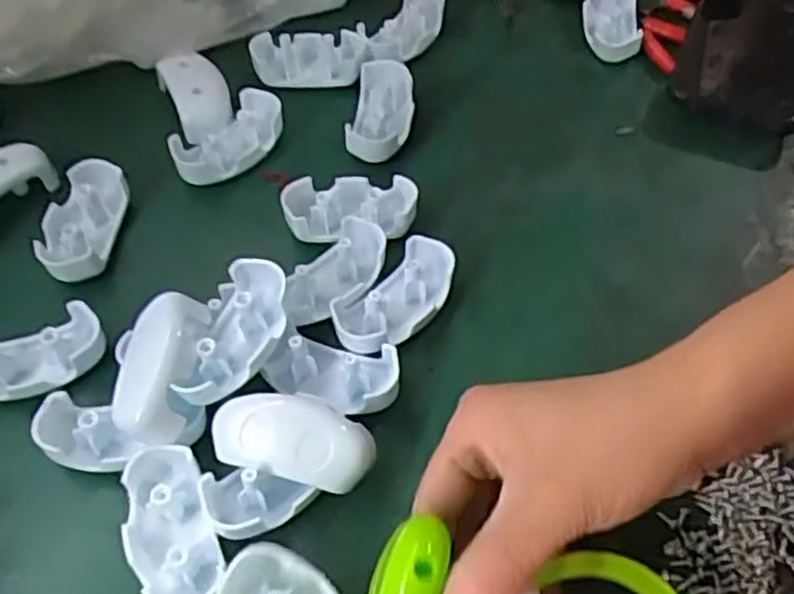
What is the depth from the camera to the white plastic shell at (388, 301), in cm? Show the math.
Edges: (342, 345), (453, 250)
True size across the line of sight ≈ 6.9 cm
Apparent size = √((453 − 342)² + (345 − 250)²) = 146 px
Focal length ≈ 780 px
Depth = focal length × true size / apparent size = 780 × 6.9 / 146 = 36.9 cm
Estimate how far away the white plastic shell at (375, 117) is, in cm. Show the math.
Edges: (397, 61), (369, 163)
True size across the line of sight ≈ 6.0 cm
Apparent size = √((397 − 369)² + (163 − 61)²) = 106 px
Depth = focal length × true size / apparent size = 780 × 6.0 / 106 = 44.2 cm
